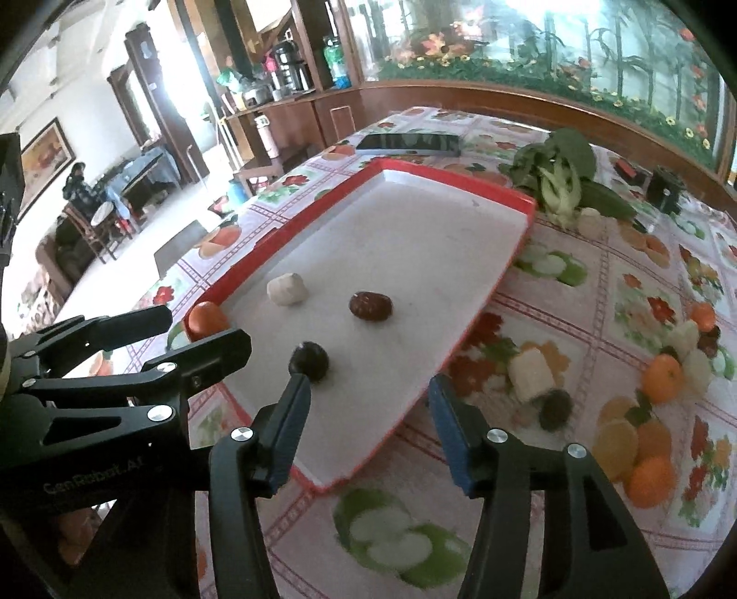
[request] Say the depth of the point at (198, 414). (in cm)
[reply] 19.1
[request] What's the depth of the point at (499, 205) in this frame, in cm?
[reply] 25.7
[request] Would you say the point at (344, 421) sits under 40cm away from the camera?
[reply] Yep
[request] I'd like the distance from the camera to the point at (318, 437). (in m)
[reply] 0.167
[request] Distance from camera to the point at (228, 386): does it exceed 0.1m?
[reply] Yep
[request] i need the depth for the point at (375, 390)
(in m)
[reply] 0.180
